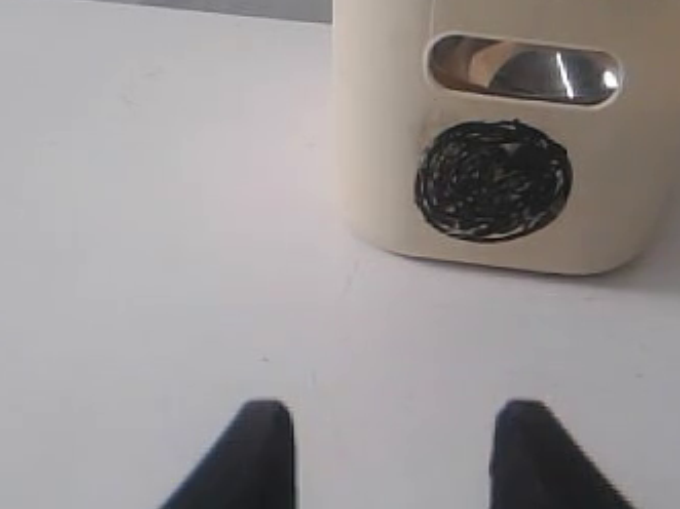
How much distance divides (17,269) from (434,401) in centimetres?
19.3

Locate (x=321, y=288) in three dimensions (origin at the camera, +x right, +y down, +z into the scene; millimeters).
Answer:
(-8, 15, 454)

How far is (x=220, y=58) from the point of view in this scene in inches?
25.61

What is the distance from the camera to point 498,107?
412 mm

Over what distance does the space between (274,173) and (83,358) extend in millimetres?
167

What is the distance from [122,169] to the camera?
0.53 metres

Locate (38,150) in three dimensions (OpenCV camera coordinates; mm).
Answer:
(-159, -55, 540)

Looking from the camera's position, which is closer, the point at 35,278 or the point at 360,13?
the point at 360,13

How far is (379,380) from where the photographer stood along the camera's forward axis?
0.41 metres

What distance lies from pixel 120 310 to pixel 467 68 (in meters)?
0.18

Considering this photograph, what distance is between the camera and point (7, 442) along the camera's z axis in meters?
0.37

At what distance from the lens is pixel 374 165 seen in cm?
44.6

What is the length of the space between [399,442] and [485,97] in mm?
143

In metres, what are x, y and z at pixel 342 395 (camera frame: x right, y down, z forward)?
(0.001, 0.055, 0.397)

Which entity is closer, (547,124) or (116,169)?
(547,124)

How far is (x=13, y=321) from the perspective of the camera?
423 mm

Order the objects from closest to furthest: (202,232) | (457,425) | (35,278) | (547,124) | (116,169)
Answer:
(457,425)
(547,124)
(35,278)
(202,232)
(116,169)

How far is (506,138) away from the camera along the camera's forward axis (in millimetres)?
420

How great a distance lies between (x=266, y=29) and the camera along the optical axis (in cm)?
69.7

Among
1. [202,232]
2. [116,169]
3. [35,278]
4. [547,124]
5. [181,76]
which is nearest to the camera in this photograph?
[547,124]

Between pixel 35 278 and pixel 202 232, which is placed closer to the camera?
pixel 35 278

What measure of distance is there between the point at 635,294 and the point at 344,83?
16.6cm

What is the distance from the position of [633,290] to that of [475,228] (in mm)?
83
